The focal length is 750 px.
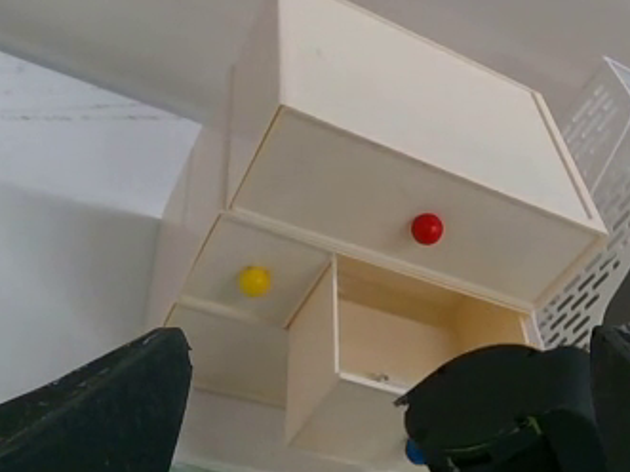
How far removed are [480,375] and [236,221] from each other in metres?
0.209

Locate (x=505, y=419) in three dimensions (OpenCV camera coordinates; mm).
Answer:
(63, 61, 240)

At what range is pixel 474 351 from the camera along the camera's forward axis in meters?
0.275

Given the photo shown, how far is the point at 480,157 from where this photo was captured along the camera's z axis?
451 mm

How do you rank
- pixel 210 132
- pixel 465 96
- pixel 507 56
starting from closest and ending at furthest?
pixel 465 96
pixel 210 132
pixel 507 56

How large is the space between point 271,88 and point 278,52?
0.027 meters

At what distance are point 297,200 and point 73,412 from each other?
1.077ft

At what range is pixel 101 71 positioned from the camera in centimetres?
75.4

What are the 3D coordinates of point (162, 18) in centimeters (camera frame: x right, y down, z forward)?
(-14.1, -20.5, 73.1)

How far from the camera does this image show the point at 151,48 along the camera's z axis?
0.751 meters

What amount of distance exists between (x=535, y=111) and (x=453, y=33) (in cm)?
23.1

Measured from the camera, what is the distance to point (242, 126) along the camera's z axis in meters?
0.450

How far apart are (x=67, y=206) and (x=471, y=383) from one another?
436 mm

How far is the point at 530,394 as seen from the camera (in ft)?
0.800

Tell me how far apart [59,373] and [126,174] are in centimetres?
22.1

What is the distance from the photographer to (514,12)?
73.7cm

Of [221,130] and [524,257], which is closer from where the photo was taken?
[524,257]

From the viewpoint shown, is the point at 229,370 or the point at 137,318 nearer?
the point at 229,370

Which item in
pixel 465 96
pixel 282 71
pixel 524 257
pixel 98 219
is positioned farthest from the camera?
pixel 98 219

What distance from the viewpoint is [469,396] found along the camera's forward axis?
0.847 ft

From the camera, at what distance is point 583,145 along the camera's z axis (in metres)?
0.635

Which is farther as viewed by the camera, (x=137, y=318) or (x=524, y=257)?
(x=137, y=318)

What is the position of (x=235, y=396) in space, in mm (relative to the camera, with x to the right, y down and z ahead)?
(-57, 116, 547)
